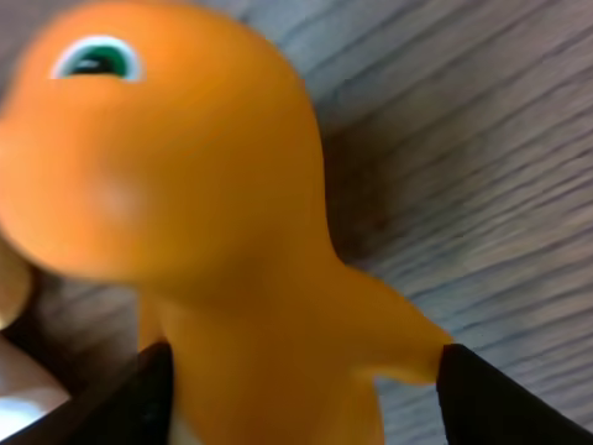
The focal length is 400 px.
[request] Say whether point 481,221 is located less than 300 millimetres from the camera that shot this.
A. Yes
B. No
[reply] A
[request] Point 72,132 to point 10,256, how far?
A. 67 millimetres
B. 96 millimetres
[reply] B
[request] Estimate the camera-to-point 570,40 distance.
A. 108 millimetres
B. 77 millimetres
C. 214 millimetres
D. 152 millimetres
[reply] A
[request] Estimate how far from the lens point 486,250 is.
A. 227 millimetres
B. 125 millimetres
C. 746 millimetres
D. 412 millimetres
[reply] B
